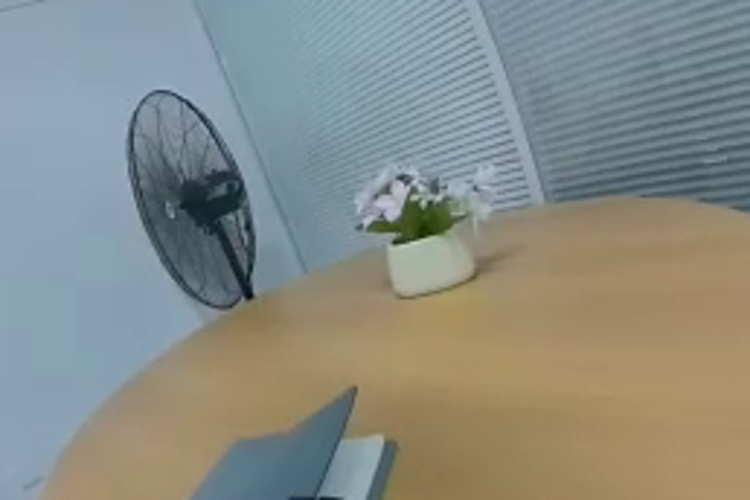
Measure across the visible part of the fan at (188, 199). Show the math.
Actual span ≈ 38.5 cm
Edges: (140, 213), (244, 185)
Span in the image = √((244 - 140)² + (213 - 185)²) = 108 px
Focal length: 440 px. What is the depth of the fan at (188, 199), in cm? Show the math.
Depth = focal length · actual span / span in the image = 440 · 38.5 / 108 = 156.9 cm
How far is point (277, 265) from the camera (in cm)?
183.1
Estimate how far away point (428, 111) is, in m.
1.075
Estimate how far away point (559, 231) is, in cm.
64.3
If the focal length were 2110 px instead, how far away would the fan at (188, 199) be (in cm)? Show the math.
Depth = focal length · actual span / span in the image = 2110 · 38.5 / 108 = 752.2 cm
